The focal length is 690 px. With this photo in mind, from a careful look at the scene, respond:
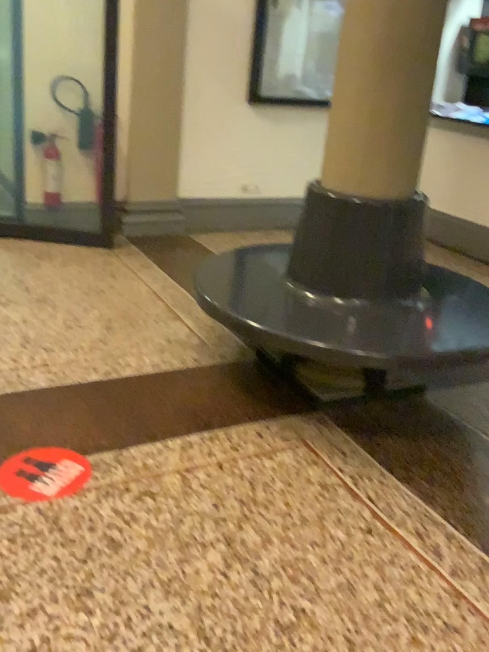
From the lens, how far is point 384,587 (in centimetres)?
195

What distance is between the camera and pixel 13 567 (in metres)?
1.88

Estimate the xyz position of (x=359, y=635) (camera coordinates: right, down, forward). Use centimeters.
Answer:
(29, 77, 177)

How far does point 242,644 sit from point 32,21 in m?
4.06

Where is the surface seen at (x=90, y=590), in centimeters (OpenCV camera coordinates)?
(-40, 69, 183)

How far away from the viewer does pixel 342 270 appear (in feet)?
8.93

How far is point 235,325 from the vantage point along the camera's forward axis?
2.58 m

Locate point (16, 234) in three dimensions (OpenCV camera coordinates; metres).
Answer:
(-1.58, -0.63, 4.74)

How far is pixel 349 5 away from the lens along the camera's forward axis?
2.48m

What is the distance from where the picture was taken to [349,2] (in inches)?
97.6

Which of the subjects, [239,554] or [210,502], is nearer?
[239,554]

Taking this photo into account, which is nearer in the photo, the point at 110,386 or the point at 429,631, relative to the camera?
the point at 429,631

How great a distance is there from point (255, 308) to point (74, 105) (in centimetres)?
276

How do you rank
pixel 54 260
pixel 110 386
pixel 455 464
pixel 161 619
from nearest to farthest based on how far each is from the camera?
pixel 161 619 < pixel 455 464 < pixel 110 386 < pixel 54 260

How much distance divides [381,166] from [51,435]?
5.17ft

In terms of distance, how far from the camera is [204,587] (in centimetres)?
188

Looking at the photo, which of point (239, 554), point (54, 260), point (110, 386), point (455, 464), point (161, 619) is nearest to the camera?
point (161, 619)

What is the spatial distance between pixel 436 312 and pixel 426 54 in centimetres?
99

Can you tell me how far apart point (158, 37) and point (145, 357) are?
273cm

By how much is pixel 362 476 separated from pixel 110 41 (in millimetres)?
3153

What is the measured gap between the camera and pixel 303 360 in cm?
301

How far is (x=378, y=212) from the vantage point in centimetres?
266
